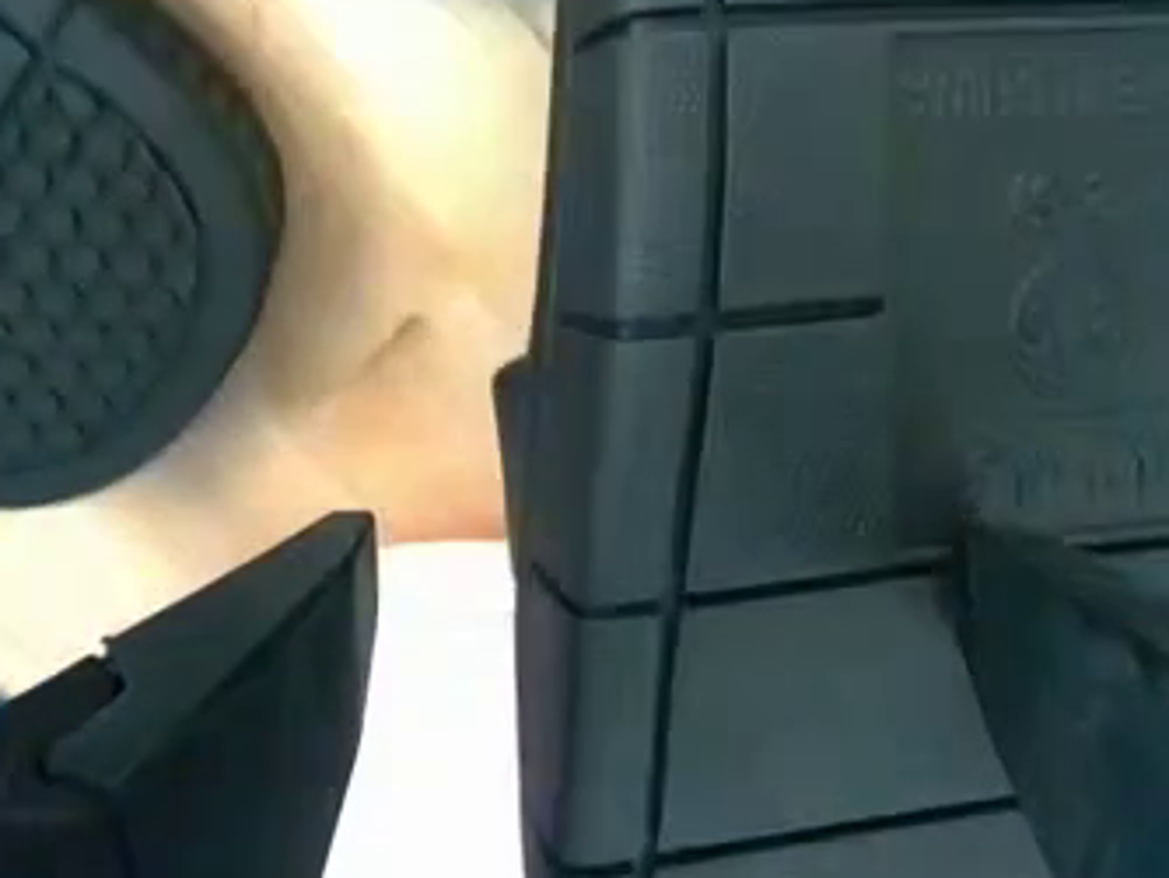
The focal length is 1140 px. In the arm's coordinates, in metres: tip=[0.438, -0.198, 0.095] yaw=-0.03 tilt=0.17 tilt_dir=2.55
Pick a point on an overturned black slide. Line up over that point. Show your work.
Overturned black slide: at (978, 250)
Going straight down, the gripper lands at: (674, 561)
Offset right in the picture ≈ 0.027 m
Offset up in the picture ≈ 0.030 m
Picture right, in the arm's axes = (cos(yaw), sin(yaw)) = (cos(-0.03), sin(-0.03)) = (1.000, -0.030)
Picture up, in the arm's axes = (-sin(yaw), cos(yaw)) = (0.030, 1.000)
Move = offset right × picture right + offset up × picture up = 0.027 × (1.000, -0.030) + 0.030 × (0.030, 1.000) = (0.028, 0.029) m
Goal = tip + move = (0.438, -0.198) + (0.028, 0.029) = (0.466, -0.169) m
Length of the move = √(0.028² + 0.029²) = 0.040 m
Already lined up (within 0.02 m)? 0.040 ≥ 0.02, so no
